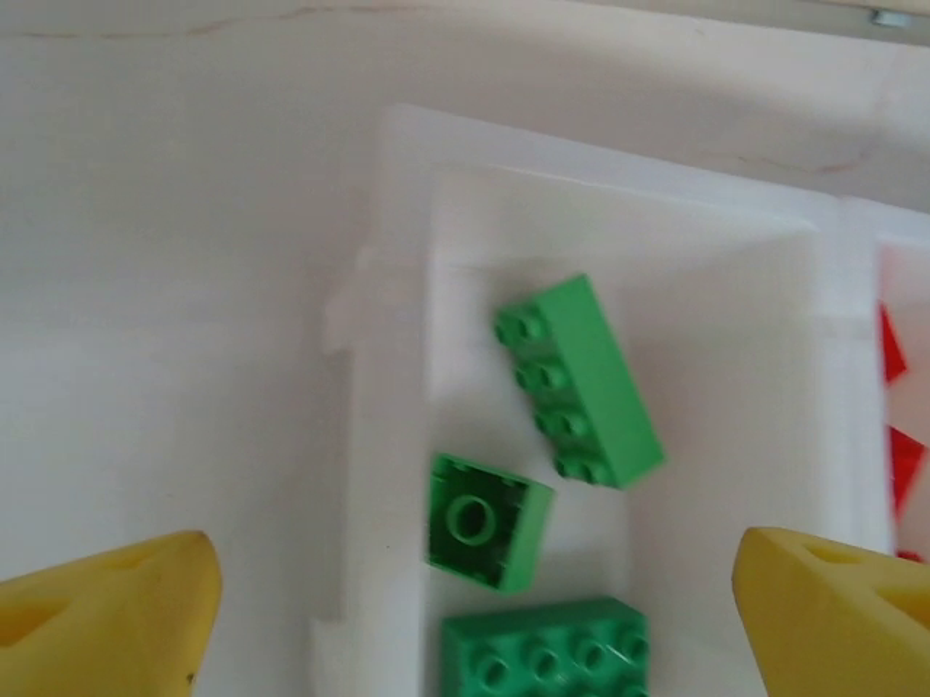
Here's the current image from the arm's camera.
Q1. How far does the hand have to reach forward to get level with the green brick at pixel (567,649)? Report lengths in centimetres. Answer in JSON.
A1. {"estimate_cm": 4.6}

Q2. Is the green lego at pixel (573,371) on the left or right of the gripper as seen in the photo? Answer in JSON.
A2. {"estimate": "right"}

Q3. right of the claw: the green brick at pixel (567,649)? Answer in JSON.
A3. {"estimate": true}

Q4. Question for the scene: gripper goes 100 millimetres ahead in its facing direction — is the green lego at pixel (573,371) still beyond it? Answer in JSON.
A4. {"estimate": false}

